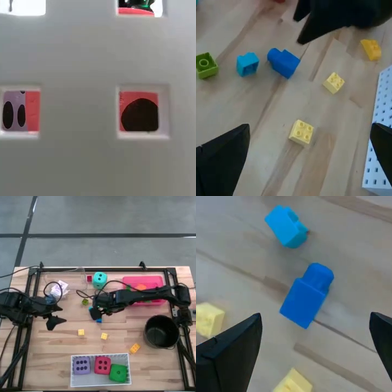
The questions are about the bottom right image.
Would the dark blue block at pixel (306, 295) remain out ahead of the end effector after it moves 10 centimetres forward?
no
side-to-side offset of the dark blue block at pixel (306, 295) from fingertips
(in cm)
0.8 centimetres to the left
